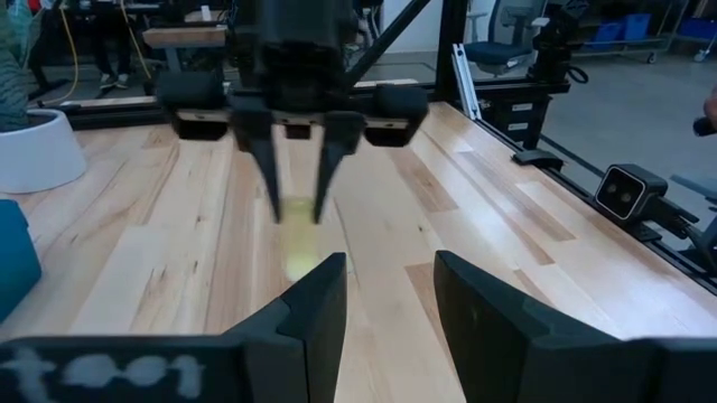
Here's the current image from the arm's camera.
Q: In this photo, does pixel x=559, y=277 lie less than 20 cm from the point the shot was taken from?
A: No
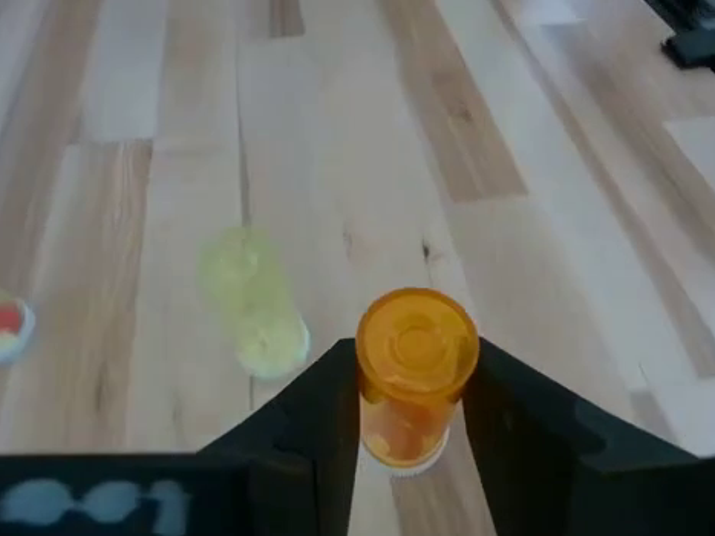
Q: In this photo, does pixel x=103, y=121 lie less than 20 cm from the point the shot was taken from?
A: No
